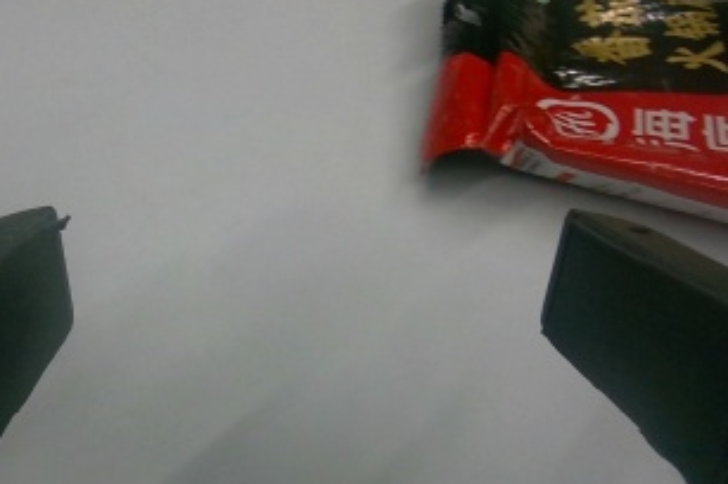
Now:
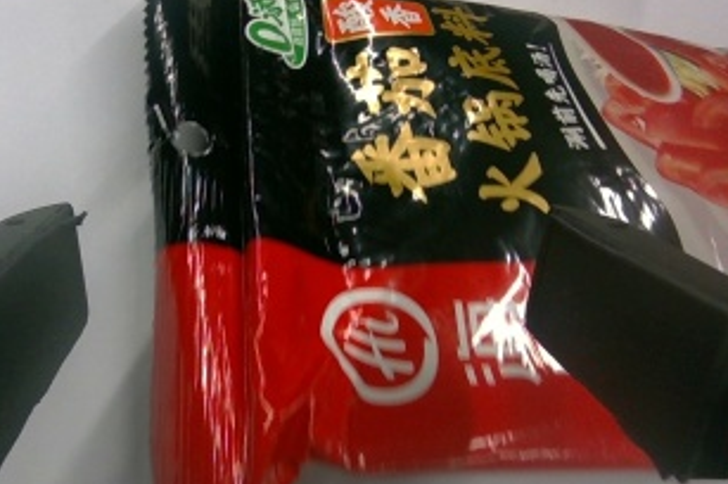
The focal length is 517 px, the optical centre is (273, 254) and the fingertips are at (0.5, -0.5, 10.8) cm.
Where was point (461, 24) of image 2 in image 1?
out of view
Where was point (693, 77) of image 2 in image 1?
out of view
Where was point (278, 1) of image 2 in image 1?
out of view
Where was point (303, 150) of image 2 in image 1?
[538, 36]
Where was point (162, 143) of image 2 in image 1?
[451, 19]
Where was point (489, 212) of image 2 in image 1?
[674, 69]
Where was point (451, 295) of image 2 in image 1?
[635, 106]
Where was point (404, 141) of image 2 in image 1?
[613, 38]
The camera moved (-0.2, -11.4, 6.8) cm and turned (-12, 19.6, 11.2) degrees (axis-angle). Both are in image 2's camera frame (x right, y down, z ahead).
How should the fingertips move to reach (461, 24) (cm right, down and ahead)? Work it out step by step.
In image 1: out of view, so can't triangulate
Depth: about 15.3 cm
Right of the camera = (x - centre x) * depth / focal length = (461 - 273) * 15.3 / 517 = 5.6 cm
Down from the camera = (y - centre y) * depth / focal length = (24 - 254) * 15.3 / 517 = -6.8 cm
Offset = (right, down, depth) - fingertips = (5.6, -6.8, 15.3) - (0.5, -0.5, 10.8) = (5.1, -6.3, 4.5) cm
Between the fingers? no
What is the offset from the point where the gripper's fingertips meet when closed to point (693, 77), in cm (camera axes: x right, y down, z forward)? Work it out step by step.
In image 1: out of view, so can't triangulate
Depth: about 16.2 cm
Right of the camera = (x - centre x) * depth / focal length = (693 - 273) * 16.2 / 517 = 13.2 cm
Down from the camera = (y - centre y) * depth / focal length = (77 - 254) * 16.2 / 517 = -5.5 cm
Offset = (right, down, depth) - fingertips = (13.2, -5.5, 16.2) - (0.5, -0.5, 10.8) = (12.7, -5.0, 5.4) cm
Between the fingers? no
